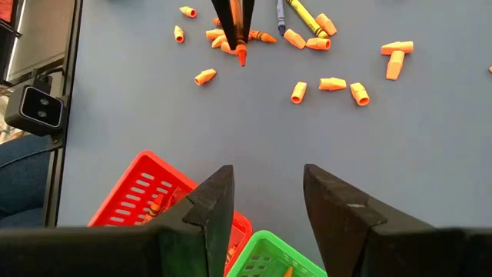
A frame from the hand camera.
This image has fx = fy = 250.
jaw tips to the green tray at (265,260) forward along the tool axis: 1.4 inches.
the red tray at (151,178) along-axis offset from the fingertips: 3.9 inches.
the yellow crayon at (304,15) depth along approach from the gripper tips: 8.1 inches.
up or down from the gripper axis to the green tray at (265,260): Down.
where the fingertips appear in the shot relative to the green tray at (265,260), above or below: Above.
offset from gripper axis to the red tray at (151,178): Left by 3.7 inches, down by 2.2 inches.
